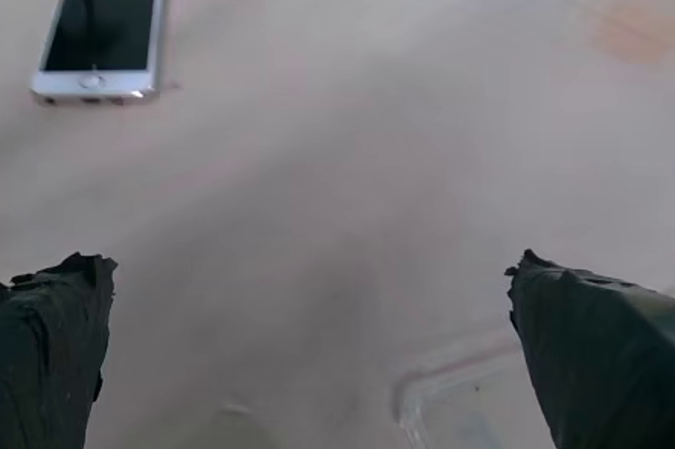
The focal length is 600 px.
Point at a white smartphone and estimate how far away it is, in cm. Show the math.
Pixel: (99, 55)
Edge pixels: (51, 27), (160, 36)
Span in pixels = √((160 − 51)² + (36 − 27)²) = 109 px
Real span ≈ 5.4 cm
Distance from the camera = focal length × real span / span in pixels = 600 × 5.4 / 109 = 29.7 cm
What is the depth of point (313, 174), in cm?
22.6
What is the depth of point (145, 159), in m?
0.239
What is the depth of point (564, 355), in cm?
8.4
